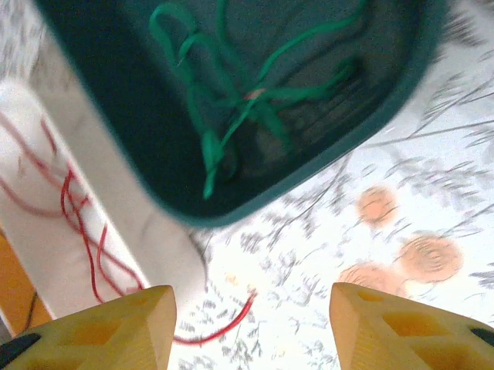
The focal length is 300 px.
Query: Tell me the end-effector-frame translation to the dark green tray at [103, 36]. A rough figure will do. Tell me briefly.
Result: About 10 cm to the left, 8 cm up and 16 cm forward.
